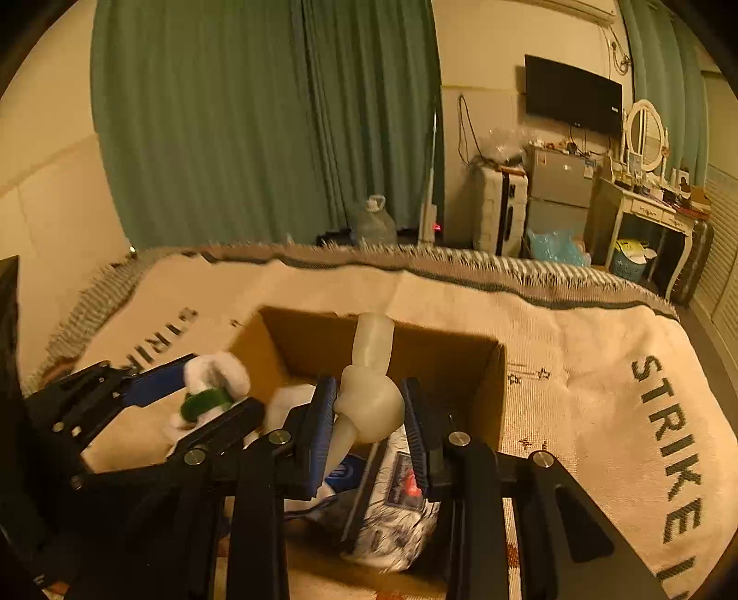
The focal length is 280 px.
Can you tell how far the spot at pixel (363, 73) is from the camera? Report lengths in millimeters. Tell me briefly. Seen from the camera, the spot at pixel (363, 73) lies at a depth of 1406 millimeters.
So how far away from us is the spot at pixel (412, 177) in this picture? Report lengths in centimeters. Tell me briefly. The spot at pixel (412, 177) has a depth from the camera of 181.7 centimeters.
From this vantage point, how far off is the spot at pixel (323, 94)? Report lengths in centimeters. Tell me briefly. Along the camera's viewing axis, the spot at pixel (323, 94) is 153.4 centimeters out.
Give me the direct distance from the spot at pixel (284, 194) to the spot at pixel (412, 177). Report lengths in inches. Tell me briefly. Going straight from the spot at pixel (284, 194) to the spot at pixel (412, 177) covers 34.8 inches.
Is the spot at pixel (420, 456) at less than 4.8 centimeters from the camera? nope
